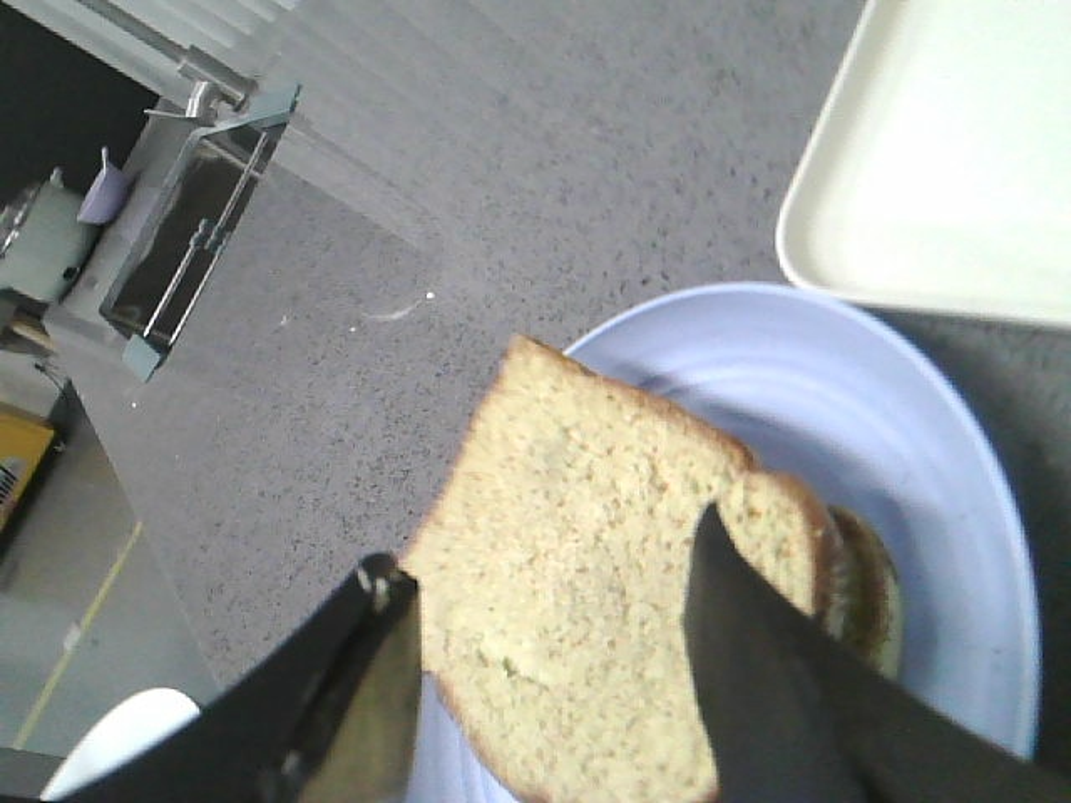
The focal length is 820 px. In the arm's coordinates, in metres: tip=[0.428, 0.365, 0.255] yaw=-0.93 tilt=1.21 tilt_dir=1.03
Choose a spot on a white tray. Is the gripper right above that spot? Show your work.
White tray: pixel (927, 201)
Going straight down, the gripper lands at: (971, 776)
Offset right in the image ≈ 0.046 m (measured in the arm's xy plane; from this camera angle, the point appears left of the landing spot)
Offset up in the image ≈ 0.153 m
Image right, in the arm's axes = (cos(yaw), sin(yaw)) = (cos(-0.93), sin(-0.93)) = (0.598, -0.802)
Image up, in the arm's axes = (-sin(yaw), cos(yaw)) = (0.802, 0.598)
Move = offset right · image right + offset up · image up = 0.046 · (0.598, -0.802) + 0.153 · (0.802, 0.598) = (0.150, 0.055) m
Goal = tip + move = (0.428, 0.365) + (0.150, 0.055) = (0.578, 0.420) m
Length of the move = √(0.150² + 0.055²) = 0.160 m
Lined up (within 0.02 m)? 0.160 ≥ 0.02, so no
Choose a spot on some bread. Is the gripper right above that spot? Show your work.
Bread: pixel (548, 559)
Going straight down, the gripper lands at: (971, 776)
Offset right in the image ≈ -0.072 m
Offset up in the image ≈ 0.060 m
Image right, in the arm's axes = (cos(yaw), sin(yaw)) = (cos(-0.93), sin(-0.93)) = (0.598, -0.802)
Image up, in the arm's axes = (-sin(yaw), cos(yaw)) = (0.802, 0.598)
Move = offset right · image right + offset up · image up = -0.072 · (0.598, -0.802) + 0.060 · (0.802, 0.598) = (0.005, 0.094) m
Goal = tip + move = (0.428, 0.365) + (0.005, 0.094) = (0.433, 0.459) m
Length of the move = √(0.005² + 0.094²) = 0.094 m
Lined up (within 0.02 m)? 0.094 ≥ 0.02, so no
